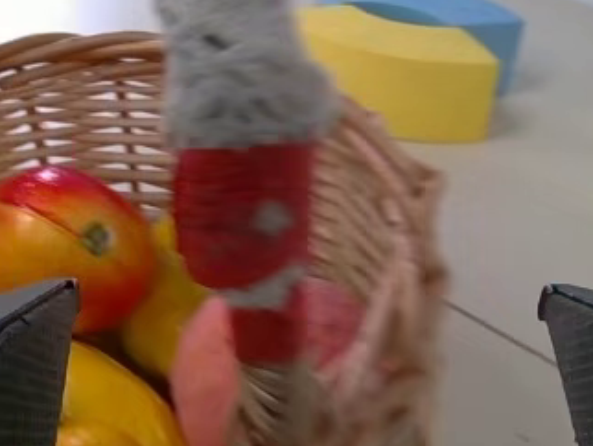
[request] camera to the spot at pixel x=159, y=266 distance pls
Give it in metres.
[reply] Approximately 0.221 meters.
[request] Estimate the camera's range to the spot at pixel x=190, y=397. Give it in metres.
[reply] Approximately 0.189 meters.
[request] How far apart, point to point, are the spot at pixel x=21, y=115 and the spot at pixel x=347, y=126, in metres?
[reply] Approximately 0.116 meters.
